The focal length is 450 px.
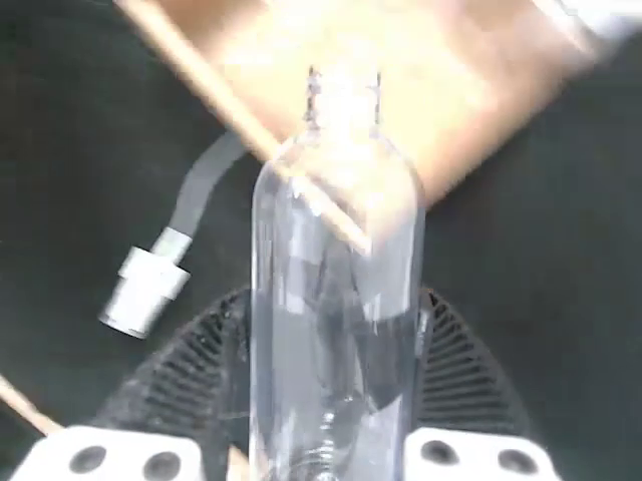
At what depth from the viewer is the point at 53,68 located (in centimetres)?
23.3

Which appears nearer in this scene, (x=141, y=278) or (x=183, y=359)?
(x=183, y=359)

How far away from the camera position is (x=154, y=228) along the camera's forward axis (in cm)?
24.5

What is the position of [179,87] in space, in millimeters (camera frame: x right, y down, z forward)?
(-71, -78, 241)

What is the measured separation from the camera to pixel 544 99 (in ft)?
0.866

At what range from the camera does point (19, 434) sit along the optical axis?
0.803 feet

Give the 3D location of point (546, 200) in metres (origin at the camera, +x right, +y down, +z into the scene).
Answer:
(0.138, -0.021, 0.273)

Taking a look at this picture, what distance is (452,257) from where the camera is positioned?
0.269 metres

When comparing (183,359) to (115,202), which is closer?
(183,359)

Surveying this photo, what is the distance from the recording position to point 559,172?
274 millimetres

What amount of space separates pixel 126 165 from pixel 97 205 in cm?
2.6

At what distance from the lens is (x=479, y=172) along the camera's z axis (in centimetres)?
26.6

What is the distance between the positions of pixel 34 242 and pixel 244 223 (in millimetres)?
108

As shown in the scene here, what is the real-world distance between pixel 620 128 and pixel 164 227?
0.276m

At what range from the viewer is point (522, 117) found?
0.263 metres

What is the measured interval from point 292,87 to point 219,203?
0.074 meters

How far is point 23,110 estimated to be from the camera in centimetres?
23.4

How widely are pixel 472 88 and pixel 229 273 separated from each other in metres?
0.170

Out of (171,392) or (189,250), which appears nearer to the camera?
(171,392)

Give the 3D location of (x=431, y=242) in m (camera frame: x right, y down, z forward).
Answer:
(0.068, 0.004, 0.266)
